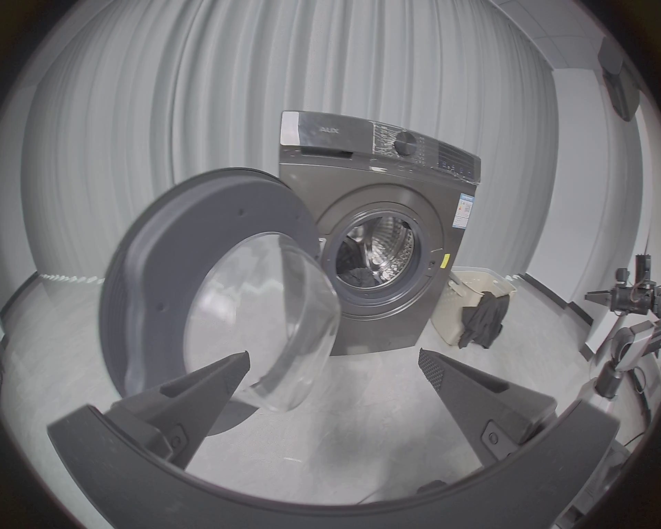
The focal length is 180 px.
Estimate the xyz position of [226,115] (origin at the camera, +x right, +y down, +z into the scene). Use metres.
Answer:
(-0.512, -0.727, 0.639)

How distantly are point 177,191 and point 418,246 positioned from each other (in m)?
0.594

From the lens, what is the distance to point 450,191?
44.2cm

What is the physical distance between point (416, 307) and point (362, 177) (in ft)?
1.701

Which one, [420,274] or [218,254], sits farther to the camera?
[420,274]

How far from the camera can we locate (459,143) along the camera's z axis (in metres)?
0.838

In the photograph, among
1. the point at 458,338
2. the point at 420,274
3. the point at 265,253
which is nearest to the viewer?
the point at 265,253

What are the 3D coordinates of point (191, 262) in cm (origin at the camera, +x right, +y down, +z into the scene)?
(-13.2, 0.0, 14.3)

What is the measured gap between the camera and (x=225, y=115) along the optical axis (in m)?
0.637

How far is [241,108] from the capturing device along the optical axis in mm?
627

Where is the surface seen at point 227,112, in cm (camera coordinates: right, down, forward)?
(-50.4, -74.1, 63.3)

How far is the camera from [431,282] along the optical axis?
596mm

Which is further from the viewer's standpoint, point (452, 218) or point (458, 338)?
point (458, 338)

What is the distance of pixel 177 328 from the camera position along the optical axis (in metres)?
0.136

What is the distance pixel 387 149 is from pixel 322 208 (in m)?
0.218

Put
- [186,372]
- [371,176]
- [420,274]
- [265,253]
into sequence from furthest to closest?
[420,274], [371,176], [265,253], [186,372]

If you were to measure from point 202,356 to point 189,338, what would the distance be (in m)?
0.028

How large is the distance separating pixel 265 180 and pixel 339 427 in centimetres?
71.6

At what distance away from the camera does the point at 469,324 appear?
2.106 feet

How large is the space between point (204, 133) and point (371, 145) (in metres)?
0.852

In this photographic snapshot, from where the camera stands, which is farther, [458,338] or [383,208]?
[458,338]

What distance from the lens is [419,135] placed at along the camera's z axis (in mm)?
371

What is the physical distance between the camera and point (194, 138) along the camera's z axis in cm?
64.1
